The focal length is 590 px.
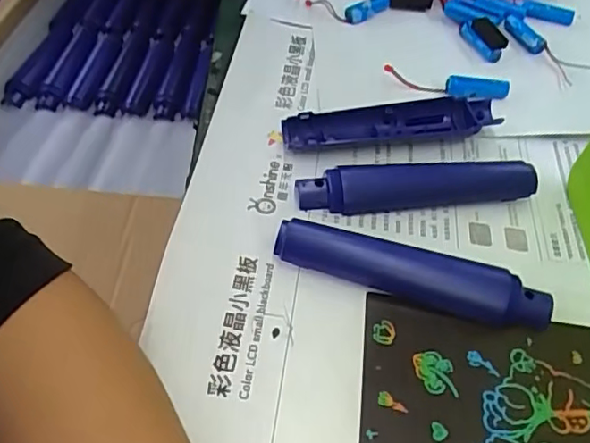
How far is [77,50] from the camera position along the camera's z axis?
0.760 m

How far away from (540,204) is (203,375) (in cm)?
25.7

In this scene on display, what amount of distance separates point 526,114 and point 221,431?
0.370 meters

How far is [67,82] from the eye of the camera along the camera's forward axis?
71.4cm

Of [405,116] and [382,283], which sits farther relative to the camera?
[405,116]

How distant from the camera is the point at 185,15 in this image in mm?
780

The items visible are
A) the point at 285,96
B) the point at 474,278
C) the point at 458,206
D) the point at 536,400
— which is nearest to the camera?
the point at 536,400

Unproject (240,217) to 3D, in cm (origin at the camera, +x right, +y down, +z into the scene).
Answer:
(-3.6, -0.3, 39.1)

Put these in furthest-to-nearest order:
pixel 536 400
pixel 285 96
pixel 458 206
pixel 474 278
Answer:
1. pixel 285 96
2. pixel 458 206
3. pixel 474 278
4. pixel 536 400

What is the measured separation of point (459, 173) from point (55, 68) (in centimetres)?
53.5

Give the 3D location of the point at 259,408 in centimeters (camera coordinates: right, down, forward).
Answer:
(-1.8, 9.8, 30.8)

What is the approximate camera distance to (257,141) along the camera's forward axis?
0.435 meters

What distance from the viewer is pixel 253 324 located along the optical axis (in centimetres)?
34.1

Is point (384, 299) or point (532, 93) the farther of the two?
point (532, 93)

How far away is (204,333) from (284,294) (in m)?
0.053

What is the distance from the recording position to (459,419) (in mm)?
314

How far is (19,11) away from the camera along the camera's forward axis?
2.588ft

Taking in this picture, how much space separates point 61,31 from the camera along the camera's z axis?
0.765 metres

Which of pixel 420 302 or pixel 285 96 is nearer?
pixel 420 302

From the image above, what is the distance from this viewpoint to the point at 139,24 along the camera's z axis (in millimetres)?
776

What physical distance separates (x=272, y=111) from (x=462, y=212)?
164 millimetres

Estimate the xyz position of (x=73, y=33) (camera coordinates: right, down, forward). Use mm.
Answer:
(-283, -240, 756)

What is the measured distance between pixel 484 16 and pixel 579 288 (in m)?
0.266
